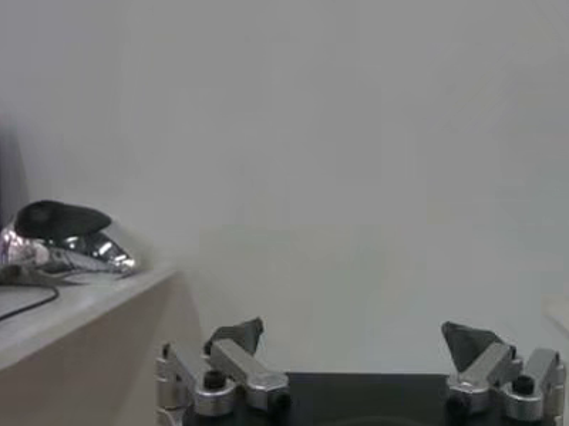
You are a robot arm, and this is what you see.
From the camera, how far is point <86, 93>?
=> Somewhere near 74 cm.
quick check: point <87, 138> or point <482, 270> closer to cam?
=> That's point <482, 270>.
For this image, determine the depth of point <10, 101>.
=> 77 cm.
Determine whether point <158, 149> is positioned farther from the camera than point <440, 105>.
=> yes
At what distance from the camera does point <87, 134> appear?
=> It's 75 cm away.
